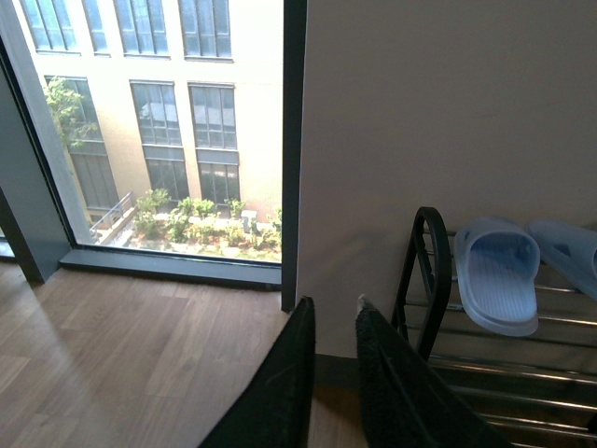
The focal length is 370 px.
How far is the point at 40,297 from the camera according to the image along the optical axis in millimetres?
1120

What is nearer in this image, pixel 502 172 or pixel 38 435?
pixel 502 172

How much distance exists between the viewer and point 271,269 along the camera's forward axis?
1199mm

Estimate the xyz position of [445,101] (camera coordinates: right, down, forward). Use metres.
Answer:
(0.195, -0.169, 0.489)

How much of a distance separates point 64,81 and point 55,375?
738mm

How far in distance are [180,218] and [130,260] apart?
0.823 feet

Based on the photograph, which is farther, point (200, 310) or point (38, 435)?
point (200, 310)

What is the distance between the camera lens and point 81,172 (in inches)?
44.11

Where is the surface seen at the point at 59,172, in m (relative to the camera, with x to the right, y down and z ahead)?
(-0.724, -0.173, 1.120)

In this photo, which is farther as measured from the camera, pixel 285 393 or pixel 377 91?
pixel 377 91

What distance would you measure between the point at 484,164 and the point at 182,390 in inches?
30.66

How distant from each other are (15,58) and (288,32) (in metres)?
0.792

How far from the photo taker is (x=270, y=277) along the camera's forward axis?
116.7cm

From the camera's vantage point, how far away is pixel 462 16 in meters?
0.435

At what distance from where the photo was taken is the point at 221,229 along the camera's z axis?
1.147 meters

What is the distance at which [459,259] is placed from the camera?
0.486m

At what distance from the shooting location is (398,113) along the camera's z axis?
1.657 feet

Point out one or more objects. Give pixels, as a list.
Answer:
- floor-length window [159, 131]
